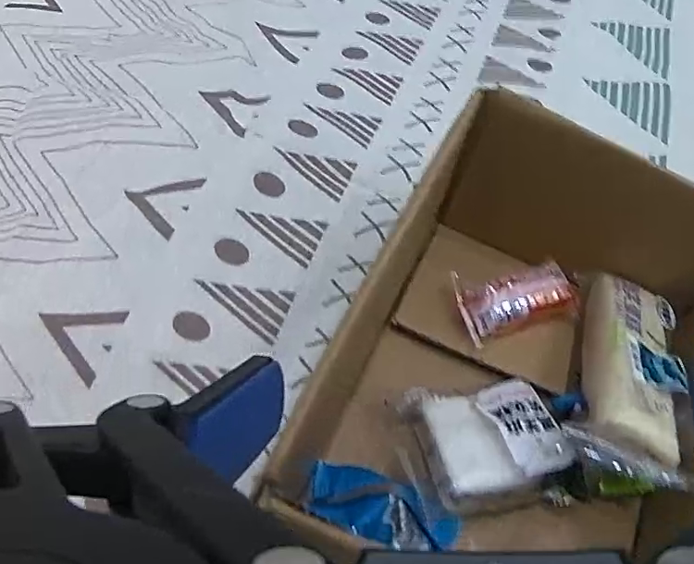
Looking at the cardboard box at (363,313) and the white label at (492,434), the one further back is the white label.
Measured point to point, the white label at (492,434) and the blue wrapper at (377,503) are 5.5 cm apart.
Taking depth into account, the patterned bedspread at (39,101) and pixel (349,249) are 21.4 cm apart.
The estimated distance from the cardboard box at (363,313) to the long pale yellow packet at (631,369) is 11.7 cm.
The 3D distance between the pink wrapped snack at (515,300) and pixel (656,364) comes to 7.3 cm.
